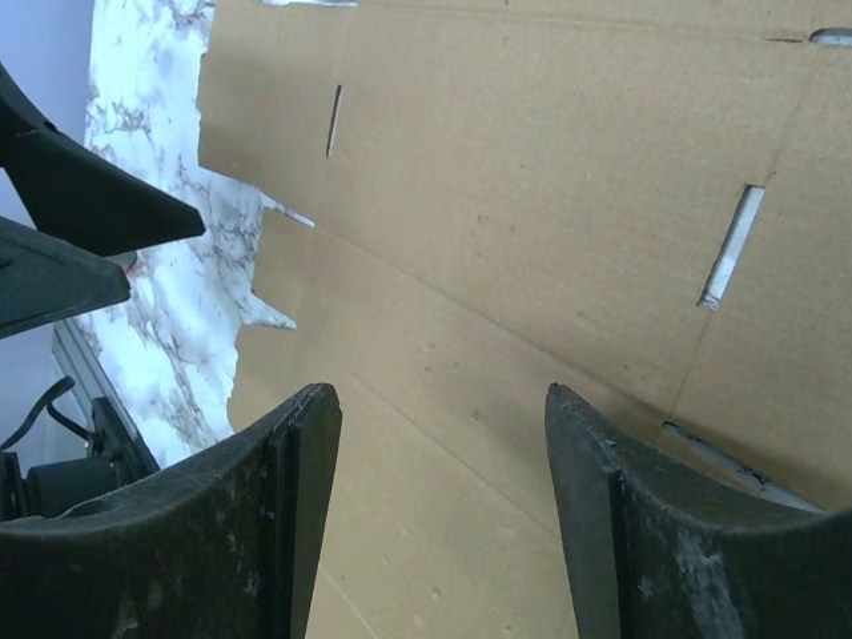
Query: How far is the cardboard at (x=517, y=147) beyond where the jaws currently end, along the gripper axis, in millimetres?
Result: 75
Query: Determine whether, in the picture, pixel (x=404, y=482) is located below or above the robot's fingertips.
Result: below
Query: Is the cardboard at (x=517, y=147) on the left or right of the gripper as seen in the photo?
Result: right
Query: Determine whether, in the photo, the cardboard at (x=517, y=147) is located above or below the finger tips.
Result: above
